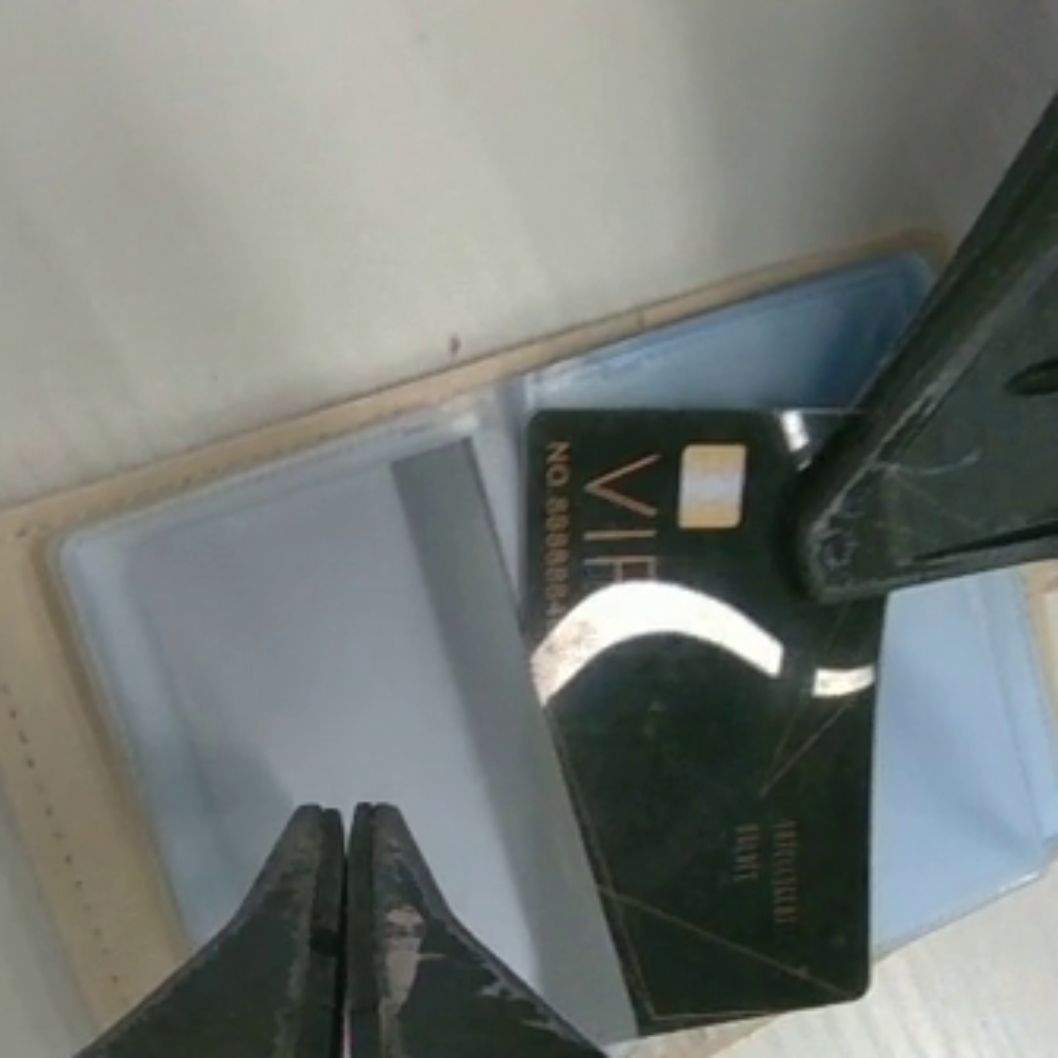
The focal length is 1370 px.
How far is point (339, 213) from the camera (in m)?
0.172
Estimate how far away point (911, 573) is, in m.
0.182
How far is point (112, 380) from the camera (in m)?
0.161
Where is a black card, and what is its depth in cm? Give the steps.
Pixel: (702, 677)
Endpoints: (704, 412), (704, 1021)
Apparent size = 1021 - 412 = 609 px
True size ≈ 8.3 cm
Depth = focal length × true size / apparent size = 1370 × 8.3 / 609 = 18.7 cm
